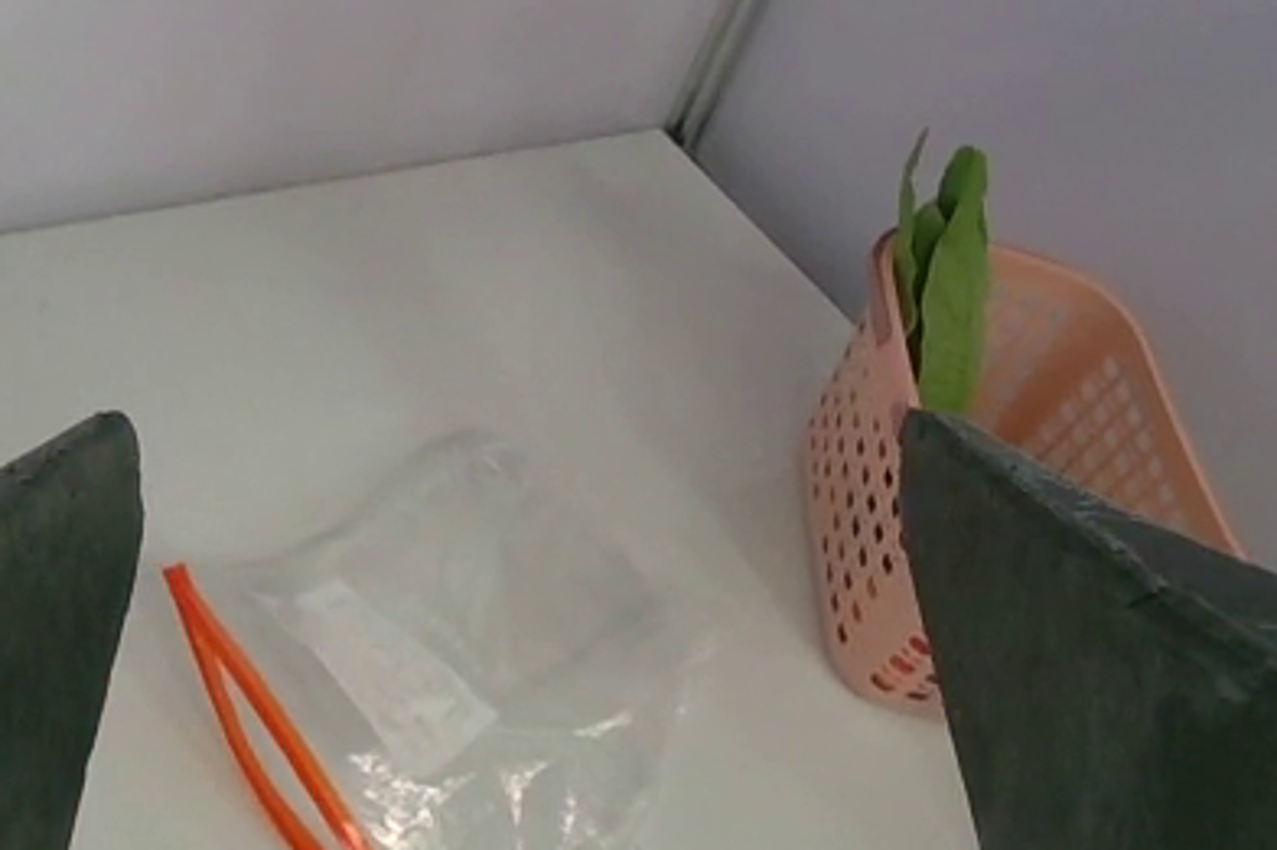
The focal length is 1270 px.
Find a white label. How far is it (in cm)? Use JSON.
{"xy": [421, 711], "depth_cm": 59.3}
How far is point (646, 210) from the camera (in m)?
1.068
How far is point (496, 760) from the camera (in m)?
0.649
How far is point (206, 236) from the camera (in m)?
0.883
